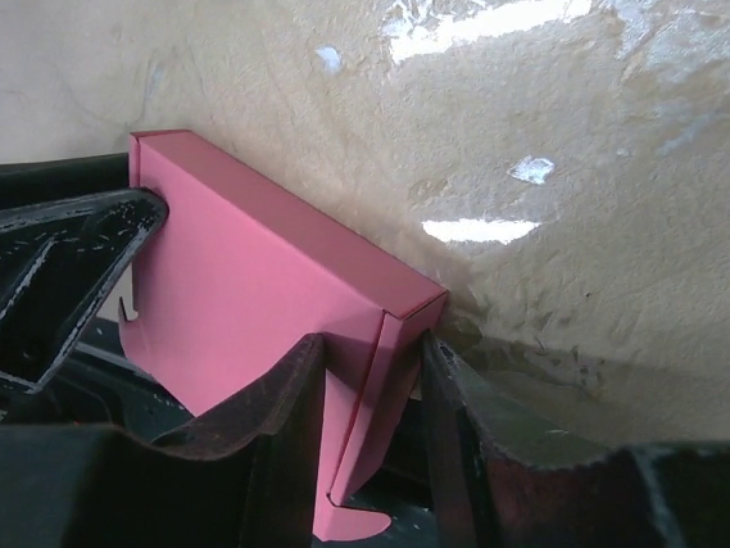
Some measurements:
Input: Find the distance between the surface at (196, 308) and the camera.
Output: 187 millimetres from the camera.
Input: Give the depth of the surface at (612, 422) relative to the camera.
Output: 123 millimetres or so.
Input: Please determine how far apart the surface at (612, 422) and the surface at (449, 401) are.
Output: That's roughly 57 millimetres.
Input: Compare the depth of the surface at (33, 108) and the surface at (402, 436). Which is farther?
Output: The surface at (33, 108), by depth.
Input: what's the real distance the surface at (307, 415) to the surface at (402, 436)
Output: Somewhere around 97 millimetres.
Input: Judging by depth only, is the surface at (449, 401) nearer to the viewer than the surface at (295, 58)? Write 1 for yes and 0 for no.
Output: 1
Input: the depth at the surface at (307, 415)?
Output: Around 86 millimetres.
